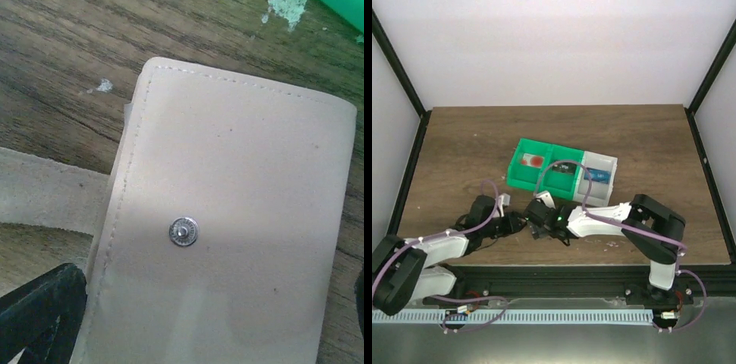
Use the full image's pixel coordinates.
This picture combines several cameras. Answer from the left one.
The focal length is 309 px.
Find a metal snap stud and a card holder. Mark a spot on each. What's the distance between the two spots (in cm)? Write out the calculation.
Metal snap stud: pixel (183, 231), depth ~ 9.3 cm
Card holder: pixel (226, 222), depth ~ 9.4 cm
Gap across the image ~ 1.3 cm
Depth gap = 9.4 - 9.3 = 0.1 cm
Total distance = sqrt(gap across the image**2 + depth gap**2) = sqrt(1.3**2 + 0.1**2) = 1.3 cm
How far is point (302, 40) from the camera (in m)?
0.119
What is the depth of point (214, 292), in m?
0.092
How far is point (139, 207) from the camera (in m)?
0.093
